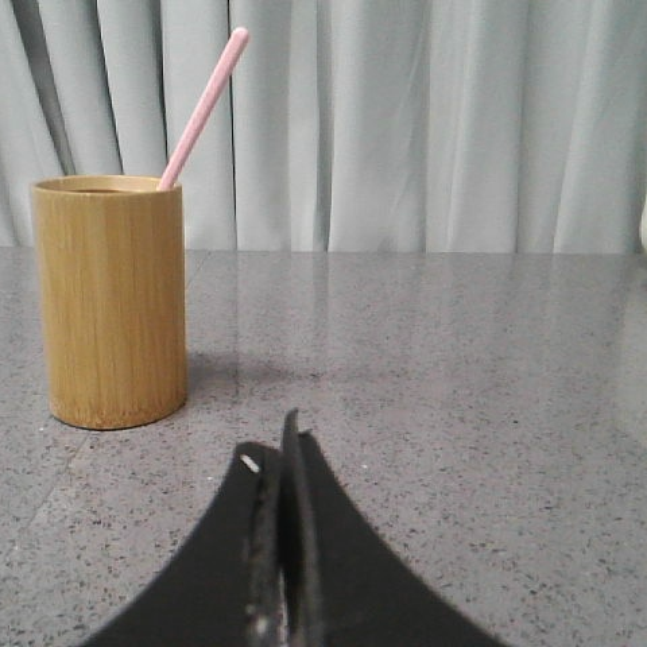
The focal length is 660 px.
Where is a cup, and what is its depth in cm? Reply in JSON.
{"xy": [109, 232], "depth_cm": 33.5}
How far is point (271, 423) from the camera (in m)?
0.376
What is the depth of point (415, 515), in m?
0.294
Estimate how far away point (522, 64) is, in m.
0.693
